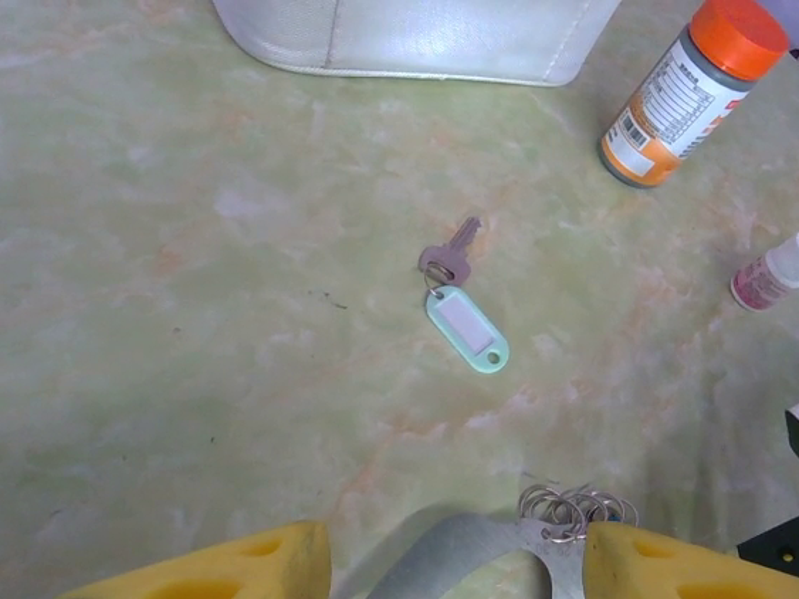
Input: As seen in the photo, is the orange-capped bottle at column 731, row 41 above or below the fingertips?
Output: Above
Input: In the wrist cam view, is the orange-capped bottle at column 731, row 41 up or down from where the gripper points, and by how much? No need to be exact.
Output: Up 68 mm
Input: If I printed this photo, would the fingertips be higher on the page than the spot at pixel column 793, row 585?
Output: Yes
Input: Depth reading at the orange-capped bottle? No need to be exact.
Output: 290 mm
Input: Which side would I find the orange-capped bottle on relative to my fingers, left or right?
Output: Right
